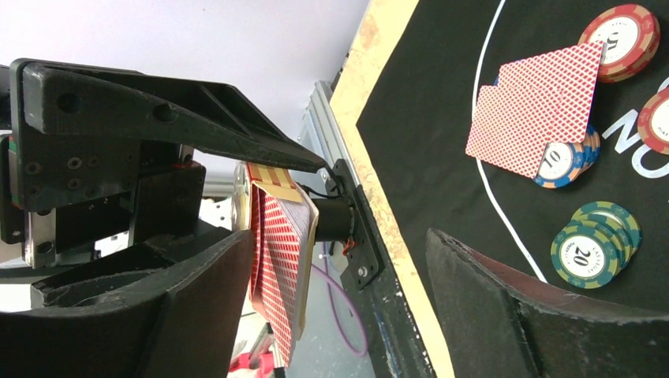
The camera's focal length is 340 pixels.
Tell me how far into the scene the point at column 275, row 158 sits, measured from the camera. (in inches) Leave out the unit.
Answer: 6.7
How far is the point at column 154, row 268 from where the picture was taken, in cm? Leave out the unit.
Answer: 17.7
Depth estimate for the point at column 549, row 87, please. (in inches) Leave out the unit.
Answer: 9.4
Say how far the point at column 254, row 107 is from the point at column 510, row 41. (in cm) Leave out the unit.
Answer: 22.4
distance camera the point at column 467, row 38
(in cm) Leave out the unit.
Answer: 32.7
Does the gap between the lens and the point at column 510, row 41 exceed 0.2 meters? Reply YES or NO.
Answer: YES.
